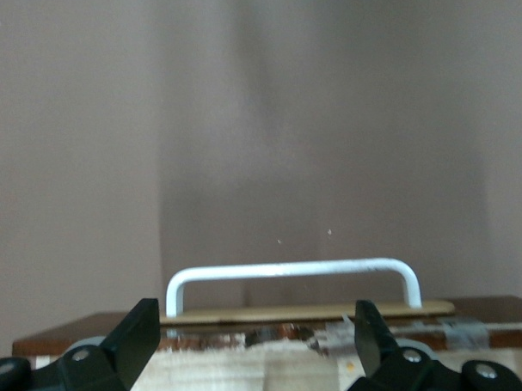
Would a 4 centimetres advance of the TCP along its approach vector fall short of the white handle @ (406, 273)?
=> yes
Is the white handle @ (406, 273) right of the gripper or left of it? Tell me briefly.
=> Relative to my fingers, the white handle @ (406, 273) is on my right.
